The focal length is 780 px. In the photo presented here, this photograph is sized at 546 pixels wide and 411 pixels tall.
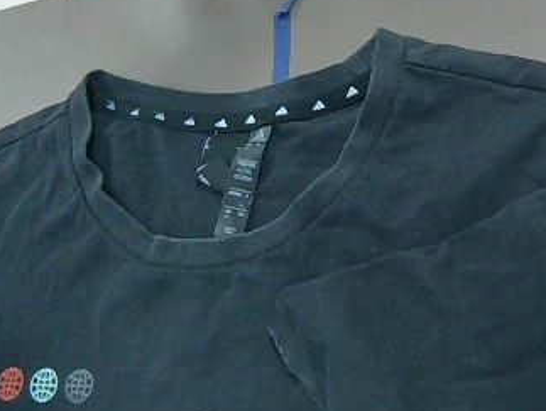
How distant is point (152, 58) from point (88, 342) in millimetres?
173

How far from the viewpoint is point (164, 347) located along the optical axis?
39.8cm

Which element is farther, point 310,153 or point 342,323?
point 310,153

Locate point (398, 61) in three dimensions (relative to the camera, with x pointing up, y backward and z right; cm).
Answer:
(7.2, -39.0, 6.2)

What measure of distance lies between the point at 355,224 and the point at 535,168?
0.288 ft

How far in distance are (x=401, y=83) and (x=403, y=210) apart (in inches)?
2.57

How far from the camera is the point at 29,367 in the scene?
1.411 ft

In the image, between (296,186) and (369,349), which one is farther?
(296,186)

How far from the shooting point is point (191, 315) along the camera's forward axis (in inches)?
15.63

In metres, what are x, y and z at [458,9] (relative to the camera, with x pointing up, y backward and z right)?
(0.101, -0.399, 0.095)

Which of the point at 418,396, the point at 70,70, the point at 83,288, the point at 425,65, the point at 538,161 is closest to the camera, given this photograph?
the point at 418,396

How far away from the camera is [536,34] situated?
1.229 feet

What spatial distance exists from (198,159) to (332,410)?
0.17 metres

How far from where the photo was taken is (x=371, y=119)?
0.39m

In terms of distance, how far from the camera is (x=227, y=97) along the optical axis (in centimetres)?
43.9

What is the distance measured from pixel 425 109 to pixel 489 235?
0.246 feet

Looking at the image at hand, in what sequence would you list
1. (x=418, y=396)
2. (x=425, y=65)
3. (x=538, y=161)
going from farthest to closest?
(x=425, y=65) → (x=538, y=161) → (x=418, y=396)

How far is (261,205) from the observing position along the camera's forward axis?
40.7 cm

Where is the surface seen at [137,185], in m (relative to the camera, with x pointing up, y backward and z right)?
(0.011, -0.445, -0.075)

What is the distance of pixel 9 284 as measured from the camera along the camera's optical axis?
0.46m

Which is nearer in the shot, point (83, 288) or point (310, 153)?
point (310, 153)

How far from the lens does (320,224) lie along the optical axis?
384 millimetres

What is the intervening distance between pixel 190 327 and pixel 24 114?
0.660 feet
